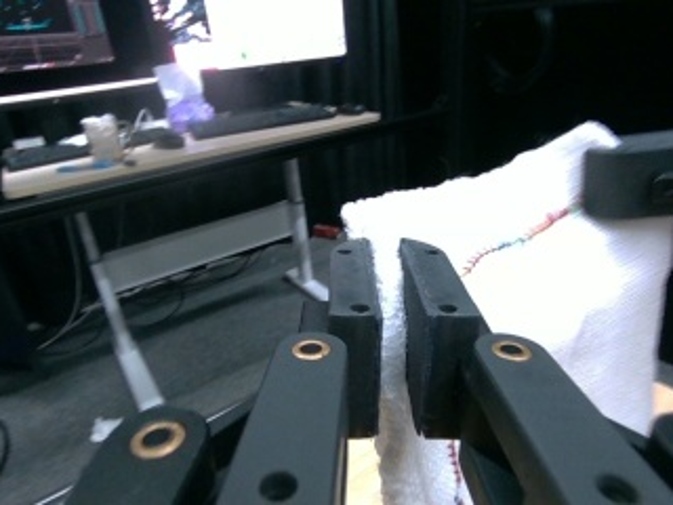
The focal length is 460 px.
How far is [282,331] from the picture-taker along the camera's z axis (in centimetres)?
168.1

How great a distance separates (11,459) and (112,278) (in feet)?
1.879

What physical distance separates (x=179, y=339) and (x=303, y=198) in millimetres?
975

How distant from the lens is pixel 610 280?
12.7 cm

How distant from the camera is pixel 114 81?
1359mm

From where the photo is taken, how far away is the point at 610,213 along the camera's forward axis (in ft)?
0.443

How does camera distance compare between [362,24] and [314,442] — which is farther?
[362,24]

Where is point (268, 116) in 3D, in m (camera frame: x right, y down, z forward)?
(-0.207, -0.411, 1.384)

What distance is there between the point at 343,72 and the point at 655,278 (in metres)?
2.222

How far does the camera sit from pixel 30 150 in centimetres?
123.2

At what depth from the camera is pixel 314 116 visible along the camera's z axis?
54.99 inches

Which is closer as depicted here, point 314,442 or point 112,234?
point 314,442

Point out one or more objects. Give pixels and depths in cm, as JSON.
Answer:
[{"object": "desk", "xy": [156, 148], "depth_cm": 120.9}, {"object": "towel", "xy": [545, 285], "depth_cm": 12.2}]

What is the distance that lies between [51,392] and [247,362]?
2.089ft

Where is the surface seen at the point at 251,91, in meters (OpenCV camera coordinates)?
(-0.342, -0.646, 1.833)

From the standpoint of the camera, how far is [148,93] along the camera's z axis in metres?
1.451

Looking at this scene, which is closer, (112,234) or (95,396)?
(95,396)

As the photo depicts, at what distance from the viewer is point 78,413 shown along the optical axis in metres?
1.387
